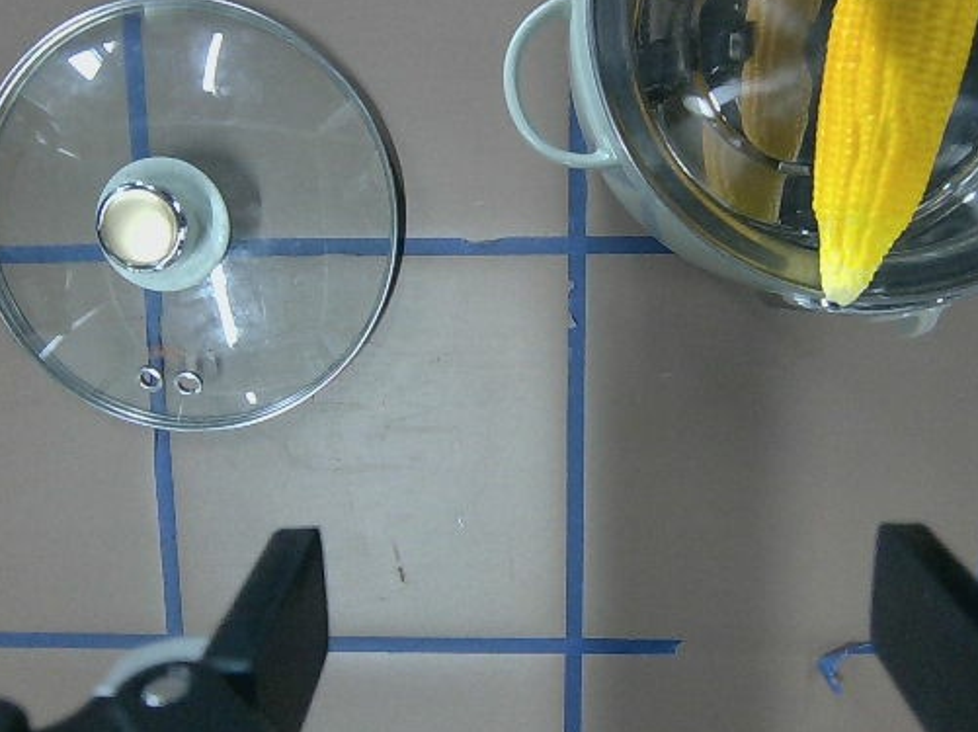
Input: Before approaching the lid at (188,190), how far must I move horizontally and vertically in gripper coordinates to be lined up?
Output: 19.1 cm to the left, then 4.5 cm up
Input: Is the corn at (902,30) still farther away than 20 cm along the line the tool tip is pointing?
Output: no
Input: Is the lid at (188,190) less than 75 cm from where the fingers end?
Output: yes
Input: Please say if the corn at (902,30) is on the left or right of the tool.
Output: right
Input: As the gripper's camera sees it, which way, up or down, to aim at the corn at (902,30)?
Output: up
